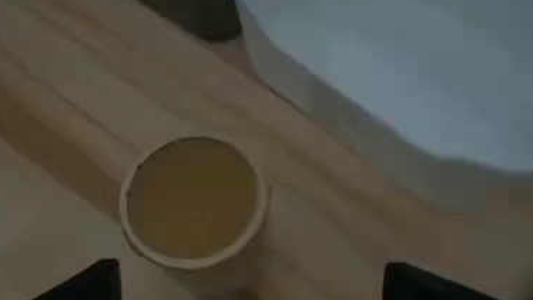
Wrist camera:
sideways alignment to the tan-lidded jar seen at (190, 209) ... 2.0 cm left
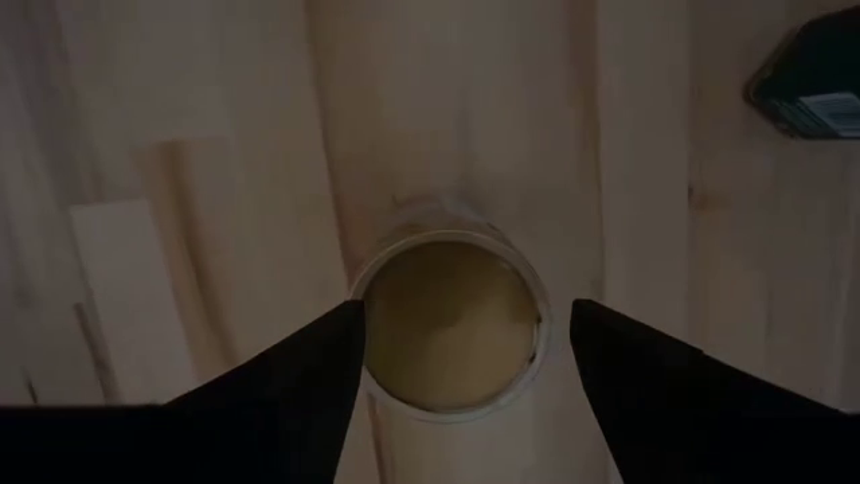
sideways alignment to the tan lid seen at (450, 330) ... 0.5 cm left
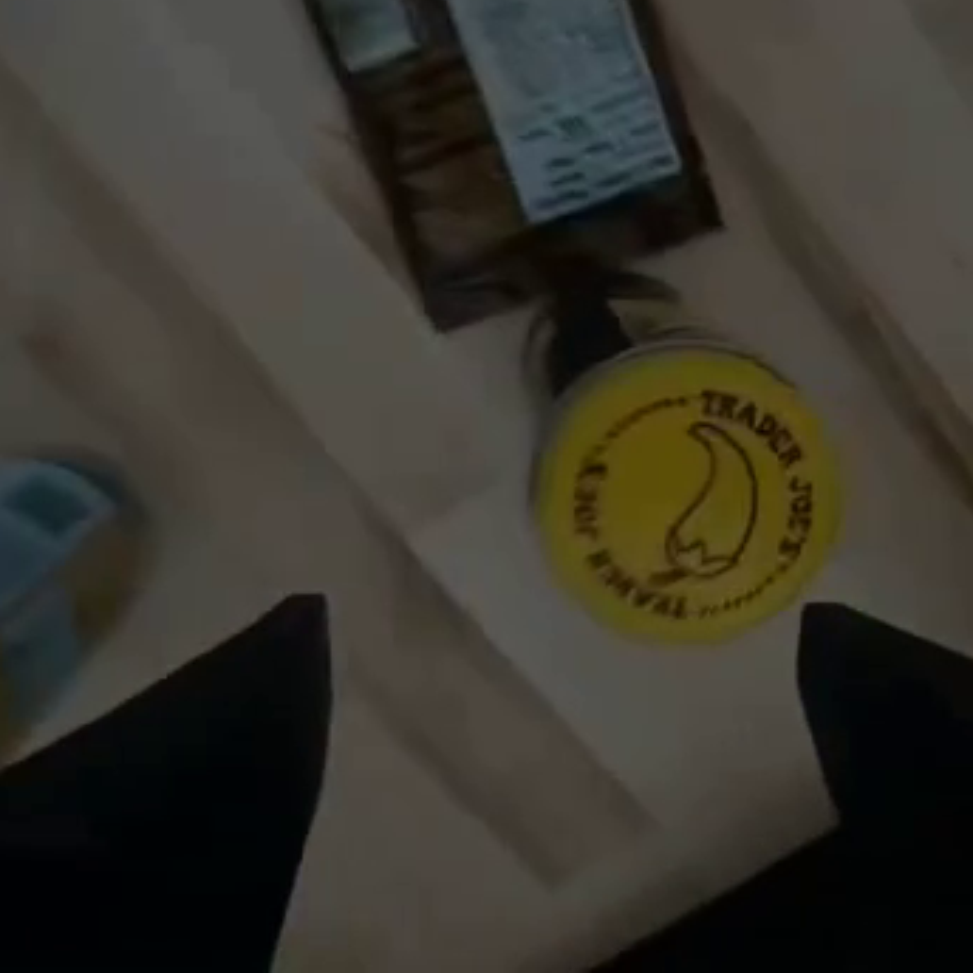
sideways alignment to the tipped jar seen at (677, 493) ... 1.9 cm right
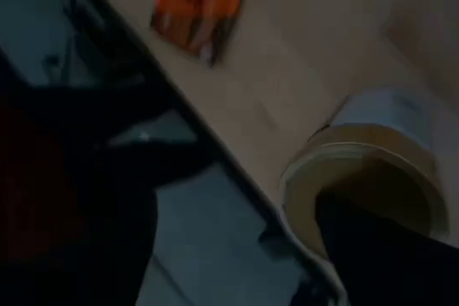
sideways alignment to the tan-lidded jar seen at (365, 170) ... 3.8 cm right
